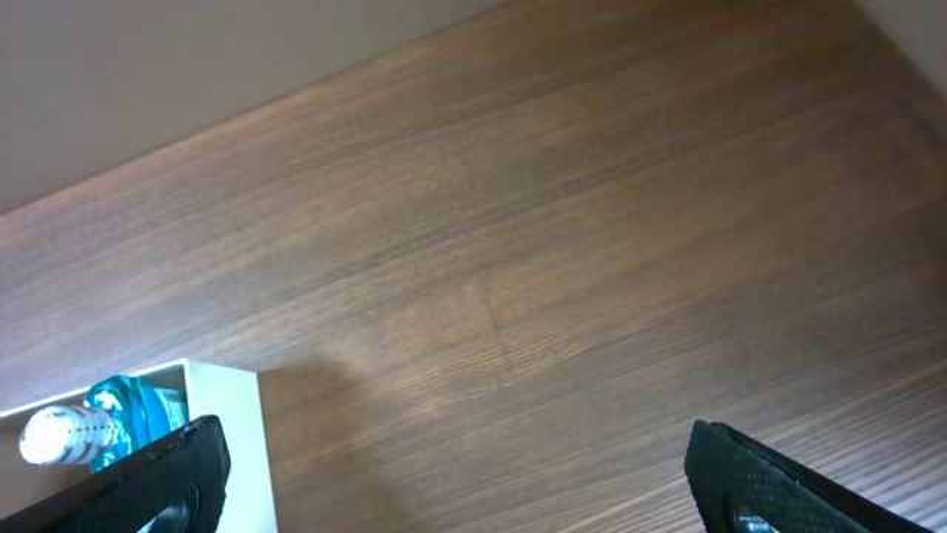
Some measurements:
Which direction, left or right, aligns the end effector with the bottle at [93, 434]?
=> Left.
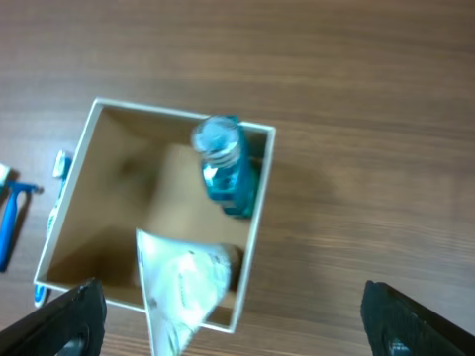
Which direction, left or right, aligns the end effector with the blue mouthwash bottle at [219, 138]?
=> Left.
